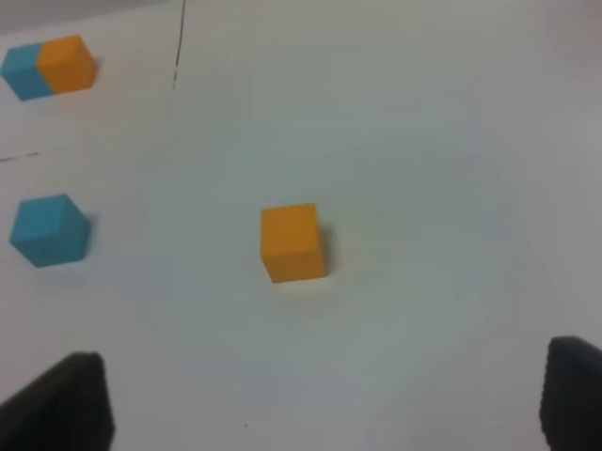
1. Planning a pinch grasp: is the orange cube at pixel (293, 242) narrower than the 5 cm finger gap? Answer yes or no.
yes
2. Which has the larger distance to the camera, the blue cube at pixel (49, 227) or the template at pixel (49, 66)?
template
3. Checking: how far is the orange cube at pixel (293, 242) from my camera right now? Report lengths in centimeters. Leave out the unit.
33.2
